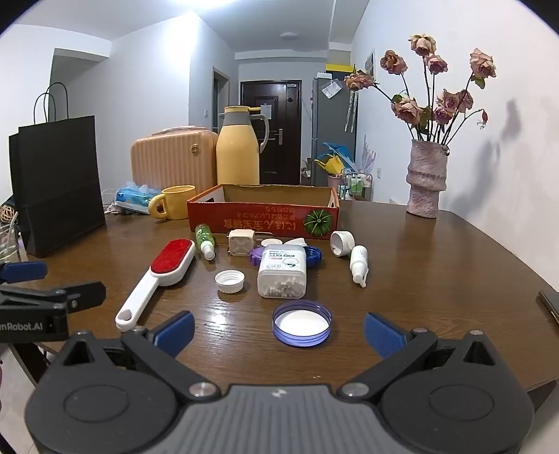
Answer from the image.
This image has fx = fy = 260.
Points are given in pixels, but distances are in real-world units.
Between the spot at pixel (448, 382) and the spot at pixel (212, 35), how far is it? 417 cm
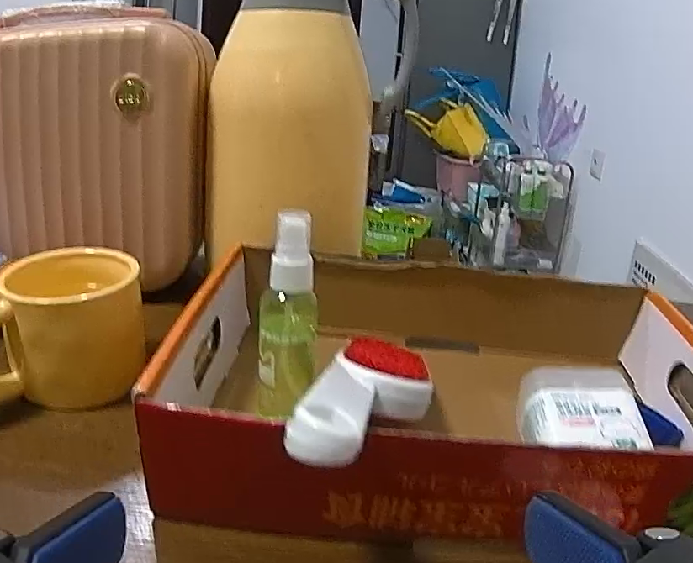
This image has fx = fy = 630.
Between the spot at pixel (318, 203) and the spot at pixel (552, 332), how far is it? 21 cm
